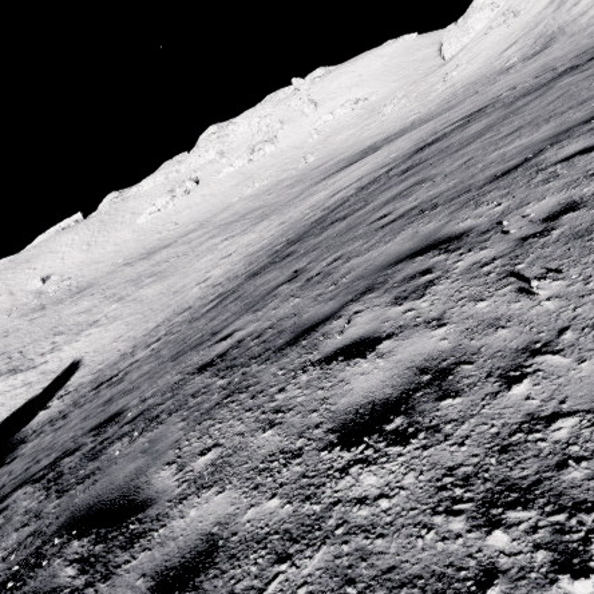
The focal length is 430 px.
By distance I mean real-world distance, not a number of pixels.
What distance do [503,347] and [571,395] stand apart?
1.98ft

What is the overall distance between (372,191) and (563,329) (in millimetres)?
13337

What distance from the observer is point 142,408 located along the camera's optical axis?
6.55m

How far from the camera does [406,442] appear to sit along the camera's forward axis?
2.49 m

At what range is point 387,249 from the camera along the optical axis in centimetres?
622

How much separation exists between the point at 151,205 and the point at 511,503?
7552cm

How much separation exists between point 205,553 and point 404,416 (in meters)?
1.37

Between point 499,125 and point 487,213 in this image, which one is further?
point 499,125

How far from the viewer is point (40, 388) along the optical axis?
98.1ft

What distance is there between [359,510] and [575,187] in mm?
3896

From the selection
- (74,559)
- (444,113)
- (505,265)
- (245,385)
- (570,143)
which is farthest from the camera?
(444,113)

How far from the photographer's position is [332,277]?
264 inches

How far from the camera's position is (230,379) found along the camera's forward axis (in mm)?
4973

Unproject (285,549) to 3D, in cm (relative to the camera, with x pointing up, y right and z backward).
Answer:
(-124, -6, -227)

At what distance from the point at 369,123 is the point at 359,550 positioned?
202 feet

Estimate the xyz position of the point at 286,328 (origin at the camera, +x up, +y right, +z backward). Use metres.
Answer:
(-0.38, -0.14, -5.61)

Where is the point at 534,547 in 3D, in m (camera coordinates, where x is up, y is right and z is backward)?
(-0.88, 0.84, -1.66)

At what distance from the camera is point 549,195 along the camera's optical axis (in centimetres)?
451

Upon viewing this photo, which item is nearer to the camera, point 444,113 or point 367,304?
point 367,304

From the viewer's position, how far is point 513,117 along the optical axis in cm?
1160

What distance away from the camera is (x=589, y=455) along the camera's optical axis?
1876 mm

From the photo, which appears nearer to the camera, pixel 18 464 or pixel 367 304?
pixel 367 304

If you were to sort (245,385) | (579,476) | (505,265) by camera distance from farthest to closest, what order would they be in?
(245,385) → (505,265) → (579,476)
